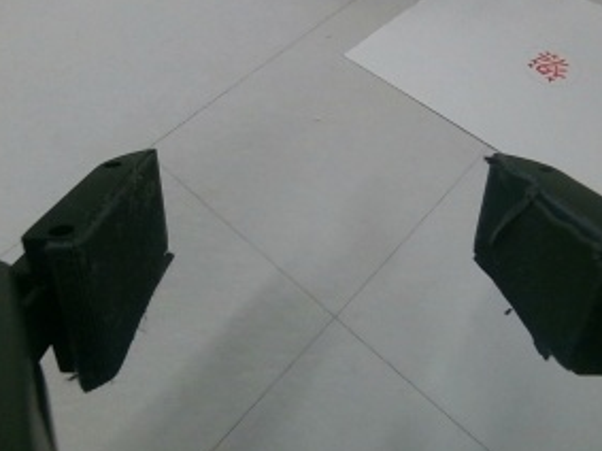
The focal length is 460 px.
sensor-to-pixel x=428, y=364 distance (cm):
13
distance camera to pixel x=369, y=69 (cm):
19
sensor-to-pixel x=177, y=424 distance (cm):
12
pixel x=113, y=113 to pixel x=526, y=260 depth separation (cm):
8
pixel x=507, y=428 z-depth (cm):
12
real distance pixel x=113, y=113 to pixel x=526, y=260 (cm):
15
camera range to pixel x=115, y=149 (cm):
17
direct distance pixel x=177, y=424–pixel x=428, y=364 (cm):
7
